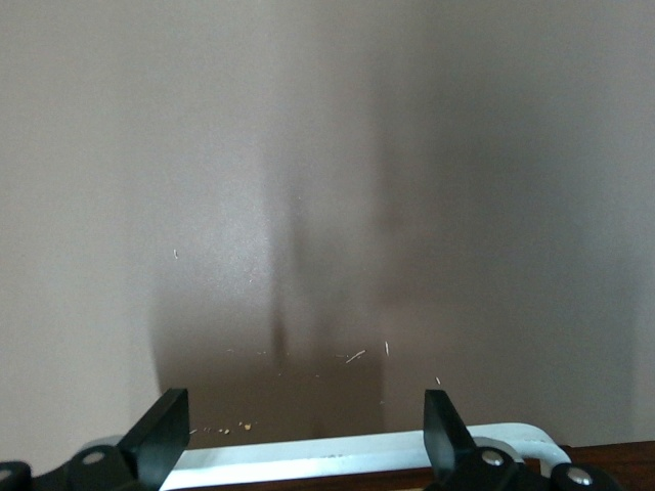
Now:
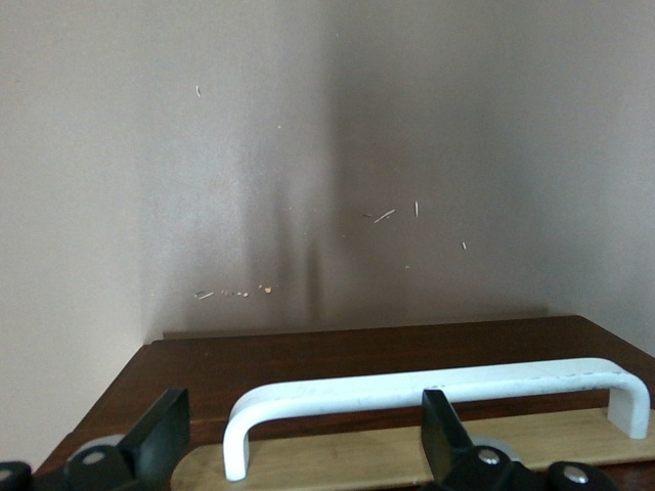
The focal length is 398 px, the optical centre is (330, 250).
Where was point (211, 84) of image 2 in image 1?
[186, 246]
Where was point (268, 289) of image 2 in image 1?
[248, 427]
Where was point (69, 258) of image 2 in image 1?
[65, 401]
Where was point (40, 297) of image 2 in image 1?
[40, 436]
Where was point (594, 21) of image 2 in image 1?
[551, 166]
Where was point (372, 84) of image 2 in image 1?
[335, 237]
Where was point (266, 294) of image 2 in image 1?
[246, 431]
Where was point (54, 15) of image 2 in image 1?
[52, 199]
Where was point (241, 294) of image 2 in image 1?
[222, 431]
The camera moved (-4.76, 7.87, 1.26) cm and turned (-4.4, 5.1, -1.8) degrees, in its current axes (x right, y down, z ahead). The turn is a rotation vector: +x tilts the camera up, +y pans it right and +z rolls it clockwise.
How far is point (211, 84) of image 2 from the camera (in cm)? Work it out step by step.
Same point in image 1: (186, 246)
Lens distortion: small
Without the rotation = (186, 246) rotated by (4.4, -5.1, 1.8) degrees = (144, 209)
Shift in y = 209 - 84 = 125 px
Pixels from centre = 209 - 250 = -41 px
Depth = (focal length * move down - pixels from centre * move ahead) / shift = (398 * 7.87 - (-41) * 1.26) / 125 = (3132.26 - (-51.66)) / 125 = 3183.92 / 125 = 25.5 cm
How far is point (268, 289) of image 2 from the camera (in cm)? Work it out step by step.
Same point in image 1: (248, 427)
Lens distortion: small
Without the rotation = (248, 427) rotated by (4.4, -5.1, 1.8) degrees = (208, 392)
Shift in y = 392 - 289 = 103 px
Pixels from centre = 392 - 250 = 142 px
Depth = (focal length * move down - pixels from centre * move ahead) / shift = (398 * 7.87 - 142 * 1.26) / 103 = (3132.26 - 178.92) / 103 = 2953.34 / 103 = 28.7 cm
